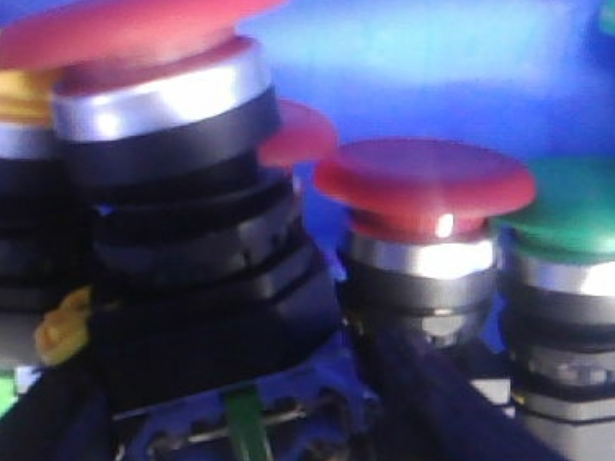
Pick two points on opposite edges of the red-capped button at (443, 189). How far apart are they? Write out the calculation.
Physical span ≈ 3.5 cm
Edge pixels: (319, 189), (534, 189)
Span in the image = 534 - 319 = 215 px
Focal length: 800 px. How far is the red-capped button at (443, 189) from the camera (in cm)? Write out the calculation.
Distance from the camera = focal length · physical span / span in the image = 800 · 3.5 / 215 = 13.0 cm
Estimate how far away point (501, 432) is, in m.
0.085
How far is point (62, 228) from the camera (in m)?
0.122
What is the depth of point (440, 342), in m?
0.134
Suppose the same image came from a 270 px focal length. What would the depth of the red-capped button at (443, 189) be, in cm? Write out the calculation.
Distance from the camera = focal length · physical span / span in the image = 270 · 3.5 / 215 = 4.4 cm
